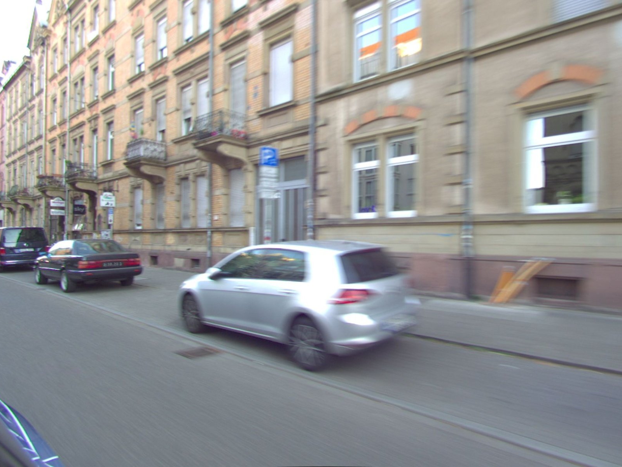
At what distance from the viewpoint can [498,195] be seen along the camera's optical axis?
7.57 meters

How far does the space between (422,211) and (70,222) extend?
81.0ft

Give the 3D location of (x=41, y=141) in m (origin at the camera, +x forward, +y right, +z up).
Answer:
(30.34, -20.45, 6.78)

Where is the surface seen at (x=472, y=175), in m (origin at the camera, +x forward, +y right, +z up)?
(7.98, 3.39, 1.17)

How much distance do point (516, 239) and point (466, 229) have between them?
956mm

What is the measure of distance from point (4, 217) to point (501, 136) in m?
45.5

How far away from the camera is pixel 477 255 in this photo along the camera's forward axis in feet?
25.7

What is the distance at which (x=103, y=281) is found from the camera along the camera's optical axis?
1080cm

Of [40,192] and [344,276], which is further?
[40,192]

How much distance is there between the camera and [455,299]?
7936mm

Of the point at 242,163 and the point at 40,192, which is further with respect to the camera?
the point at 40,192

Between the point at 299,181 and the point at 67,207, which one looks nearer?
the point at 299,181

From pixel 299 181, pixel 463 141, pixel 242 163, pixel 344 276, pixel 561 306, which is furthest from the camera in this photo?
pixel 242 163

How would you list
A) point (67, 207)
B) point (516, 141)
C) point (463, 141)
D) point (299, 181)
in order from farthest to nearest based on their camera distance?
point (67, 207), point (299, 181), point (463, 141), point (516, 141)

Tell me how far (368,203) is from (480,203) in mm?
2996

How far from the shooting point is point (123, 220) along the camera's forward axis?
784 inches

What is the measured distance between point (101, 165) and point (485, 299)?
21017mm

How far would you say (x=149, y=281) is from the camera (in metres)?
13.0

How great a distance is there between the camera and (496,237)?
7614mm

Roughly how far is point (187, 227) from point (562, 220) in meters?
13.4

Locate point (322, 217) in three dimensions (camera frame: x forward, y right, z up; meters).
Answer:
(10.52, 0.31, 0.42)

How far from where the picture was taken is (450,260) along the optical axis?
8008 mm

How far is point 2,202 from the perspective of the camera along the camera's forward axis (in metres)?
34.4
